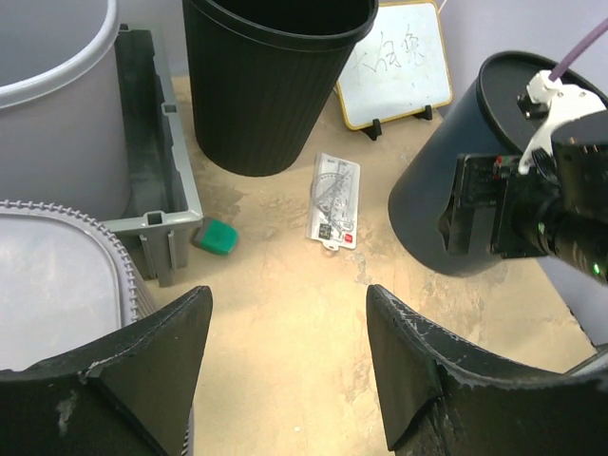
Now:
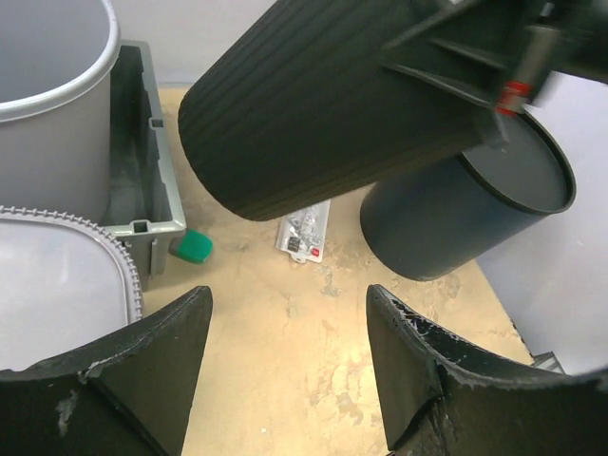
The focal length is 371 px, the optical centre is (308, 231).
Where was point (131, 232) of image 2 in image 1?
[145, 224]
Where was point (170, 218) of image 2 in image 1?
[186, 208]
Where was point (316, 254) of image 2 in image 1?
[350, 240]
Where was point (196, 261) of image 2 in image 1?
[220, 253]
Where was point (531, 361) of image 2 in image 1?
[593, 351]
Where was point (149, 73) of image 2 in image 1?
[161, 56]
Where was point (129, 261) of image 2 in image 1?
[124, 255]
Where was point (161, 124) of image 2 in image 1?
[174, 110]
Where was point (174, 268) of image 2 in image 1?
[198, 260]
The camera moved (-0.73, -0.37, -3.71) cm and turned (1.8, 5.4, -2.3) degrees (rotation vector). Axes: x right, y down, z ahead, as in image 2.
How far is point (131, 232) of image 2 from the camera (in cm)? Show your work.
Same point in image 1: (145, 224)
Lens distortion: small
Without the rotation = (145, 224) rotated by (-1.8, -5.4, 2.3) degrees = (102, 228)
Disparity in x = 102 − 131 = -29 px
Pixels from centre = 102 − 308 = -206 px
Depth = (focal length × move right − pixels from centre × move ahead) / disparity = (371 × (-0.73) − (-206) × (-3.71)) / (-29) = (-270.83 − 764.26) / (-29) = -1035.09 / (-29) = 35.7 cm
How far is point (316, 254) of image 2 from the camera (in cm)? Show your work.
Same point in image 1: (350, 240)
Lens distortion: small
Without the rotation = (350, 240) rotated by (-1.8, -5.4, 2.3) degrees = (314, 253)
Disparity in x = 314 − 316 = -2 px, too small to triangulate
Estimated depth ≈ 63.2 cm
